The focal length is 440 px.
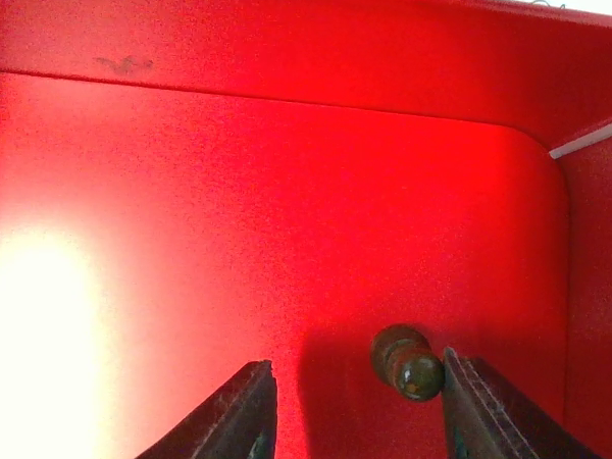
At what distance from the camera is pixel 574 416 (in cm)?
10.6

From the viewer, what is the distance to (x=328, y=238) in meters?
0.113

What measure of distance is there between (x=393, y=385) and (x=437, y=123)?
0.068 metres

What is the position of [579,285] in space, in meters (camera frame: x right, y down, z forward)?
(0.074, 0.015, 0.109)

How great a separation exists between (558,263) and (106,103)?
0.416 feet

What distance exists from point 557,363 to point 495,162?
0.057m

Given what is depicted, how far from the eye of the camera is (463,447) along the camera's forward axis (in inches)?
3.16

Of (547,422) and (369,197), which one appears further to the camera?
(369,197)

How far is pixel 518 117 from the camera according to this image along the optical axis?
4.18 inches

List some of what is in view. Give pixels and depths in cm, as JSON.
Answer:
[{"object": "red tray", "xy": [231, 43], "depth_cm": 8.9}]

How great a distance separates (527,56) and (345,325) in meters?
0.073

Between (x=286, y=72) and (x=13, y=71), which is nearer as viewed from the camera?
(x=286, y=72)

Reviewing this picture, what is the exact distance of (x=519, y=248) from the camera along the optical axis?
112mm

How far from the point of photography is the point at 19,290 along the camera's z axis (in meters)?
0.116

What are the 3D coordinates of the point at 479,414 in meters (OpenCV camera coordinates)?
(0.028, 0.030, 0.068)

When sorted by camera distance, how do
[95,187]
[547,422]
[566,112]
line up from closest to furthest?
1. [547,422]
2. [566,112]
3. [95,187]

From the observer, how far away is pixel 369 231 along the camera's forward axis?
0.113 metres

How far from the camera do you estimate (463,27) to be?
2.84 inches
